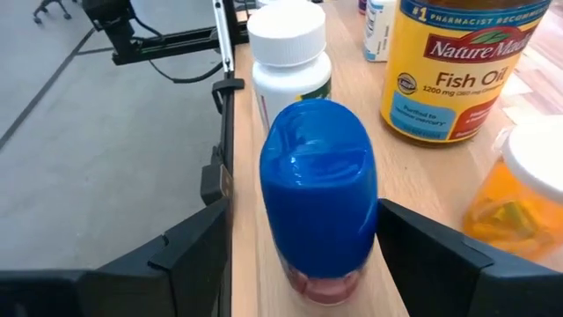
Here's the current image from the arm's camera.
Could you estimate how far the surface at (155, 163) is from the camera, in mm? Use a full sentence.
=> Looking through the camera, the surface at (155, 163) is about 1501 mm away.
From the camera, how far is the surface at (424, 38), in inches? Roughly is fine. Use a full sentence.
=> The surface at (424, 38) has a depth from the camera of 6 in.
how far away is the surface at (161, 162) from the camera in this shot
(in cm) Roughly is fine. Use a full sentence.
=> Looking through the camera, the surface at (161, 162) is about 150 cm away.
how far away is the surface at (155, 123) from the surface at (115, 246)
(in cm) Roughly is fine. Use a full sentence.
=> The real-world distance between the surface at (115, 246) and the surface at (155, 123) is approximately 79 cm.
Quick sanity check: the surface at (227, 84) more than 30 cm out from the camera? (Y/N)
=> Y
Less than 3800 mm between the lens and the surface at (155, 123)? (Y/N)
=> Y
